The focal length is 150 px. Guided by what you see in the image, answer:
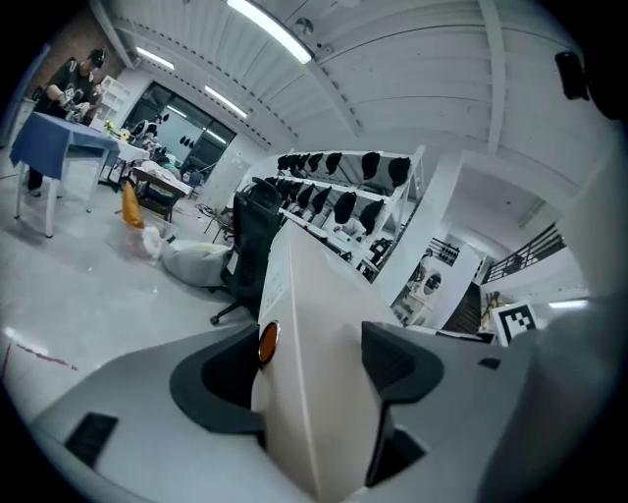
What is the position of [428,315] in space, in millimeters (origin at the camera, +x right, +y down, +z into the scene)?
(2395, 1335, 2460)

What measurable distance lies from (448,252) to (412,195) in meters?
5.425

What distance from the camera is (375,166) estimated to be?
3.371ft

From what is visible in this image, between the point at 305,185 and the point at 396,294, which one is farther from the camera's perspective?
the point at 305,185

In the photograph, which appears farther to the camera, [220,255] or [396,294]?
[396,294]

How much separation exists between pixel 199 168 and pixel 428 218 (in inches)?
211.80

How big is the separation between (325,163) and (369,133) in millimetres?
1447

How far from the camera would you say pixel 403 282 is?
1.256 metres

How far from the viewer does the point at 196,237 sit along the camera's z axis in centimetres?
196.2

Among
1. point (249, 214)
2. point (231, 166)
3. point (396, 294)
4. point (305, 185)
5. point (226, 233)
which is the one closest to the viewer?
point (249, 214)

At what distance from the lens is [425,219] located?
1153 mm

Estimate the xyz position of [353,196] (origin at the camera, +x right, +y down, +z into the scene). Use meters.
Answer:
(0.315, -0.418, 1.073)

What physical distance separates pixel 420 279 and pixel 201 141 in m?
6.630

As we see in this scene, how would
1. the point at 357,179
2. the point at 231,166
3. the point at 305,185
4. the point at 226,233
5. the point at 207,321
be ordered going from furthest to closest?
the point at 231,166 → the point at 226,233 → the point at 357,179 → the point at 305,185 → the point at 207,321

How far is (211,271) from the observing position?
1.124 metres

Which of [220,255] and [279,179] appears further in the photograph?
[279,179]

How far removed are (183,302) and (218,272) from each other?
1.262 ft

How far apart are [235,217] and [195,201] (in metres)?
4.048

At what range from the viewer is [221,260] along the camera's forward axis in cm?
112.3

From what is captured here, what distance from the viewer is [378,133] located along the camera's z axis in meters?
1.877

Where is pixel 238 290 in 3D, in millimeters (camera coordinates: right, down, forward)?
(-518, 274, 961)

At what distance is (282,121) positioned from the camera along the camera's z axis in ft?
9.357

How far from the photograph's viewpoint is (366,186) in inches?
51.67
